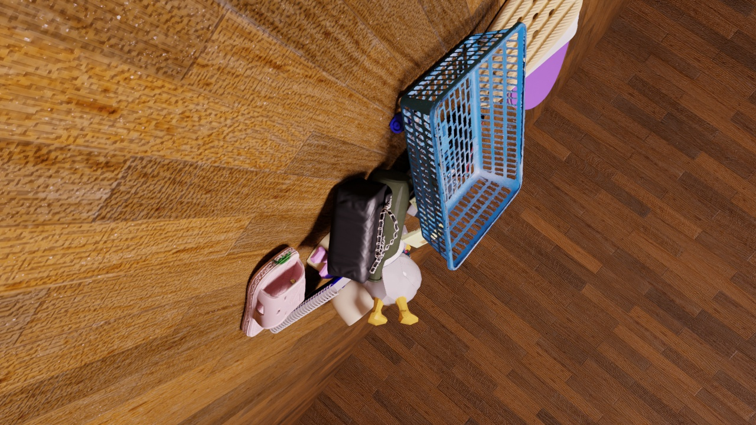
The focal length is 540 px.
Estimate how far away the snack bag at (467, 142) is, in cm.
126.4
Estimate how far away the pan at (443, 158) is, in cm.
113.4
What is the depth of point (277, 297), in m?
0.832
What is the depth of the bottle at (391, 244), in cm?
98.0
